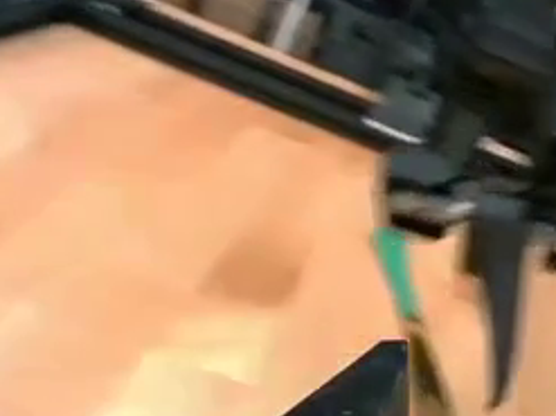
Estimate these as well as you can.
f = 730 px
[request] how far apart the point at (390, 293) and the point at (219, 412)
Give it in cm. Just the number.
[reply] 16.3
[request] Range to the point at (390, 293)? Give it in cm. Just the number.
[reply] 44.8
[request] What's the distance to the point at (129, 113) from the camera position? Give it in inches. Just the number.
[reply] 22.2
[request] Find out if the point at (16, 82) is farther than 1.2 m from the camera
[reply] nope
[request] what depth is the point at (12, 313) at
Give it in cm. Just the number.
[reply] 34.1
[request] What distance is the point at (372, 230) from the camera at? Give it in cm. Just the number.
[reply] 51.6
